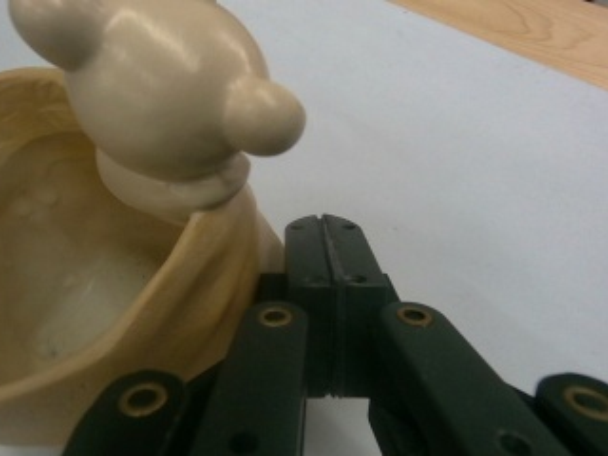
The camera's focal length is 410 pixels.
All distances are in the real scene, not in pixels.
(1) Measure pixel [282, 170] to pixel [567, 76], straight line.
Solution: The 3D distance between pixel [282, 170] and pixel [567, 76] comes to 13 cm.
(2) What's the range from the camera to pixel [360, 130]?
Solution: Looking through the camera, pixel [360, 130] is about 17 cm away.
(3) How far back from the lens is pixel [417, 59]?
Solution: In this image, the depth of pixel [417, 59] is roughly 20 cm.
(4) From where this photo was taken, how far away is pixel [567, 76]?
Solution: Measured from the camera, pixel [567, 76] is 18 cm away.
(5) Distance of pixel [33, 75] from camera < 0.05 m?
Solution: nope
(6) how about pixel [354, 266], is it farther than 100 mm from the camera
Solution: nope
